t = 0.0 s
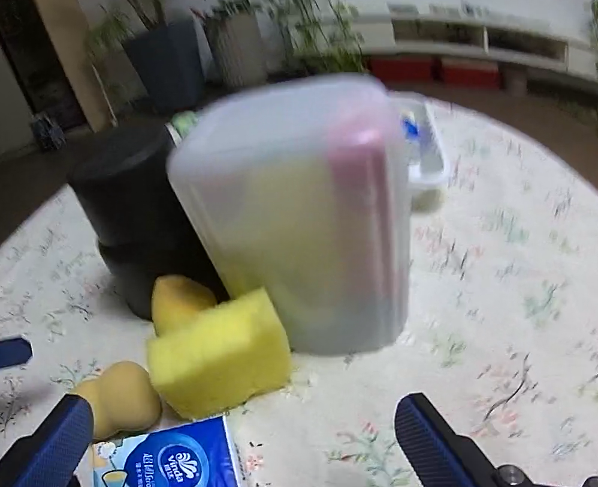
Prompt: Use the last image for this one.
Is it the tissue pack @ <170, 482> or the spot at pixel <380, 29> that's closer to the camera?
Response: The tissue pack @ <170, 482>.

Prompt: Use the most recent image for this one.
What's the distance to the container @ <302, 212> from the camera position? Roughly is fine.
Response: 0.15 m.

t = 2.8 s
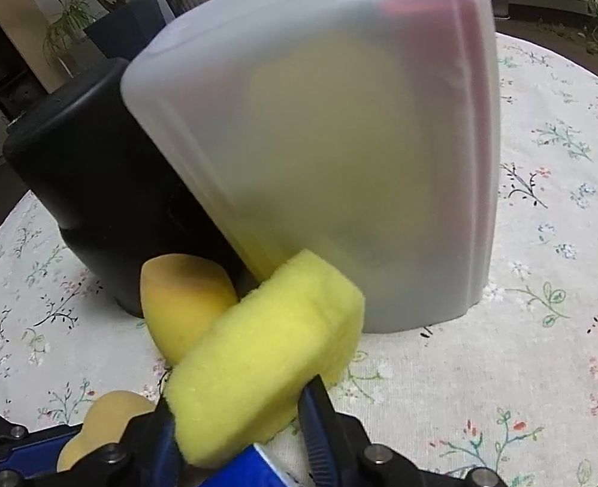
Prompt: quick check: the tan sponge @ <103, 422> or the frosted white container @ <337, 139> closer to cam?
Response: The frosted white container.

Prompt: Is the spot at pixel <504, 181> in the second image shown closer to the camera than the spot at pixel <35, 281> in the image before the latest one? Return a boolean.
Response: True

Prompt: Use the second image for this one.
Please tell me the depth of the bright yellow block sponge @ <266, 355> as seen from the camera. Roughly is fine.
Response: 0.10 m.

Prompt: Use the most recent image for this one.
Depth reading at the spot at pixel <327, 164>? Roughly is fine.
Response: 0.09 m.

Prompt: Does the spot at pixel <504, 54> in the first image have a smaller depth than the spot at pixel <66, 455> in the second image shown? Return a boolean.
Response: False

